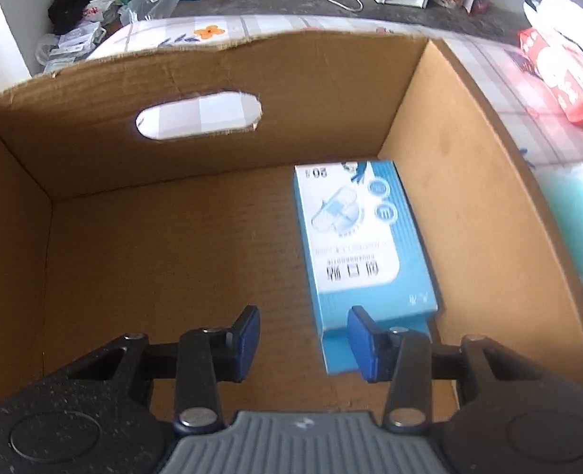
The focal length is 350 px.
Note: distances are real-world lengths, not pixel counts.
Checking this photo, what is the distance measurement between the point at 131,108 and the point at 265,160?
0.339ft

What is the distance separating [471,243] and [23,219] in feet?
0.901

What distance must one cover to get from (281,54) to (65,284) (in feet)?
0.688

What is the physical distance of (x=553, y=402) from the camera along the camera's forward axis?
0.053 metres

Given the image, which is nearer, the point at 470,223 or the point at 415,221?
the point at 470,223

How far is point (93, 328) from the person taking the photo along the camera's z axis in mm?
207

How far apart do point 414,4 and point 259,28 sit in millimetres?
1404

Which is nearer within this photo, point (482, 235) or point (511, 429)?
point (511, 429)

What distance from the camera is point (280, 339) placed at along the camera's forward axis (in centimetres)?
21.5

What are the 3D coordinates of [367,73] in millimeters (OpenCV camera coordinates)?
(45, -99, 195)

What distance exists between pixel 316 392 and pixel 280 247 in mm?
98

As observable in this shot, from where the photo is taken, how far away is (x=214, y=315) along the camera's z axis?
219mm

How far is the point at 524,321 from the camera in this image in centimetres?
13.6

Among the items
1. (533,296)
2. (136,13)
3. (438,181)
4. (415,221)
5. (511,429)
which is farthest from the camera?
(136,13)

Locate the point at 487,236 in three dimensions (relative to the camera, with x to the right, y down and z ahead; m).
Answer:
(0.097, 0.000, 0.157)

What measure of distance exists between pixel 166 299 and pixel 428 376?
0.608 feet

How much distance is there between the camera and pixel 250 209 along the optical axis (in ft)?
0.823

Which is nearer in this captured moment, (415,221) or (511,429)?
(511,429)

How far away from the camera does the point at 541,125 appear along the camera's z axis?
337 mm

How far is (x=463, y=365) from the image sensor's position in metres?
0.083

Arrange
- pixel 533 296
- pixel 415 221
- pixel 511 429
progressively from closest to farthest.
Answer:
pixel 511 429 → pixel 533 296 → pixel 415 221

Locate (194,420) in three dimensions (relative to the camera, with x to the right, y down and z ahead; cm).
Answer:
(-1.9, 3.5, 6.0)

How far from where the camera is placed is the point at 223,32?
353 millimetres
